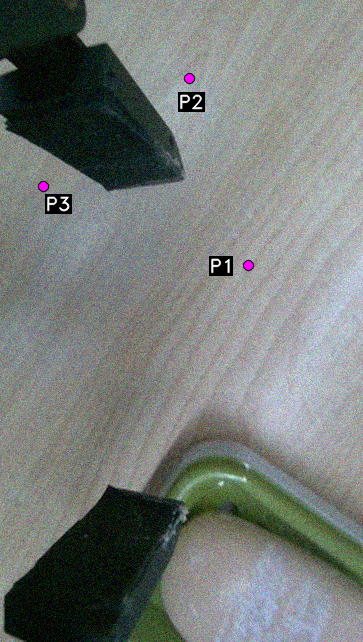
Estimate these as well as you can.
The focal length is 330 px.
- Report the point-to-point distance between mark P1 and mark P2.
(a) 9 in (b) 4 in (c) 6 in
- b
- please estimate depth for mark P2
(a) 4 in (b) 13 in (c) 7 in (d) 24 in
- c
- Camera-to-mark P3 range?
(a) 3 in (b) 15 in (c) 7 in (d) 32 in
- c
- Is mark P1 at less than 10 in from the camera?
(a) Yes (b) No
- a
